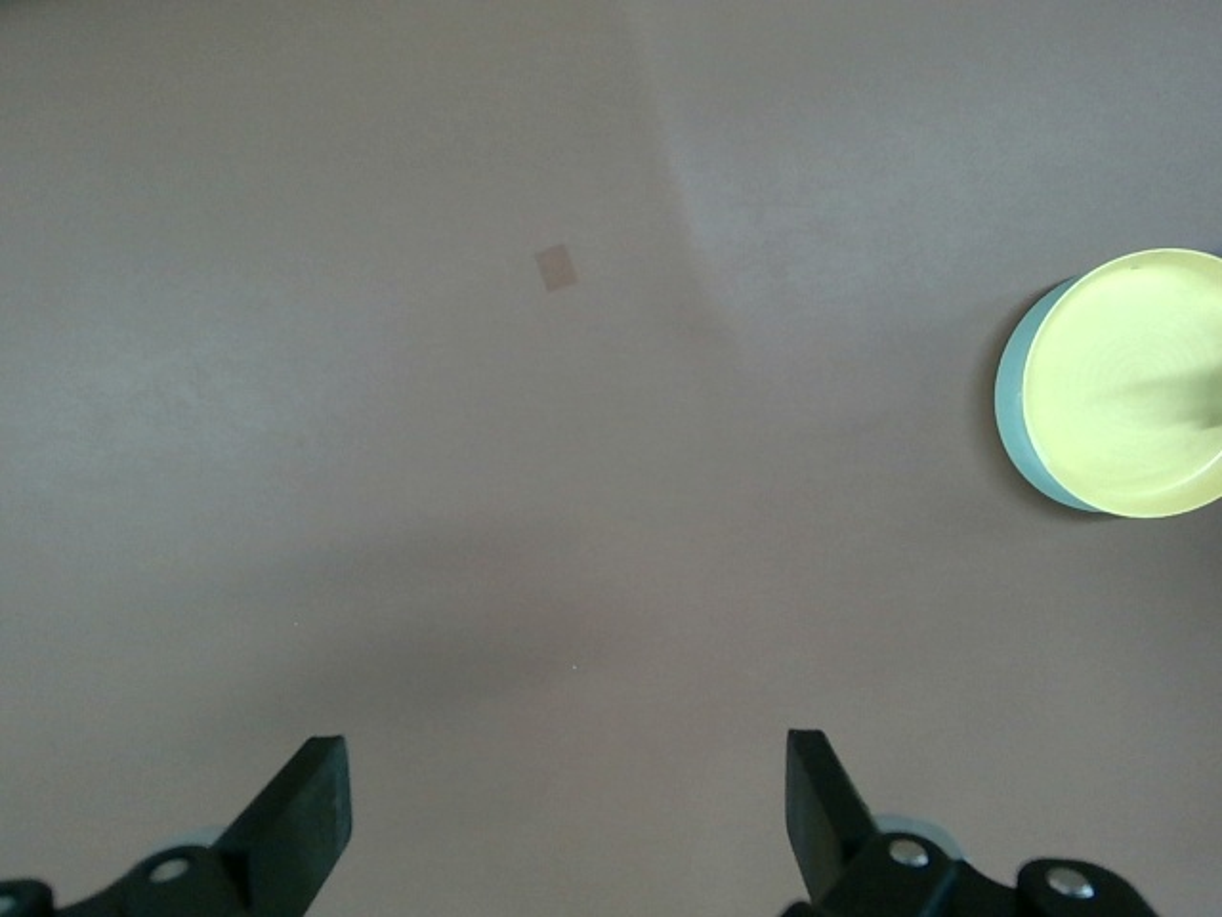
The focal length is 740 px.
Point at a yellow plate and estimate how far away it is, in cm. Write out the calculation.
Location: (1121, 381)
Edges: (1122, 258), (1122, 514)
Apparent size = 514 - 258 = 256 px
True size ≈ 18.3 cm
Distance from the camera = focal length · true size / apparent size = 740 · 18.3 / 256 = 52.9 cm
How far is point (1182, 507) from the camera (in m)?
0.53
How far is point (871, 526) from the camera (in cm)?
55.9
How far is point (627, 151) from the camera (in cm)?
52.7
